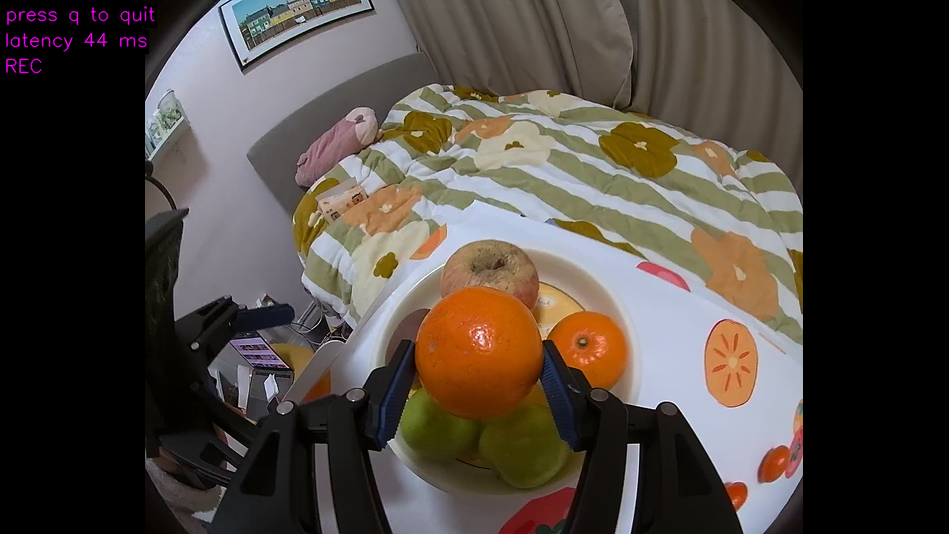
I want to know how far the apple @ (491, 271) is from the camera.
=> 164 mm
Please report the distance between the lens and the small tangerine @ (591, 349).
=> 134 mm
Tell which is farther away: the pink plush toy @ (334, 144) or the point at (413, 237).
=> the pink plush toy @ (334, 144)
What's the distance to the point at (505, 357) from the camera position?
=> 91 mm
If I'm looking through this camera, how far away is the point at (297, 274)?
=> 1111 mm
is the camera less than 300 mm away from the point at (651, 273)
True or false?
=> true
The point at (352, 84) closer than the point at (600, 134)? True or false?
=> false
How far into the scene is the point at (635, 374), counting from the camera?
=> 131 mm
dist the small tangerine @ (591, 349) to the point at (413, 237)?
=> 542 mm
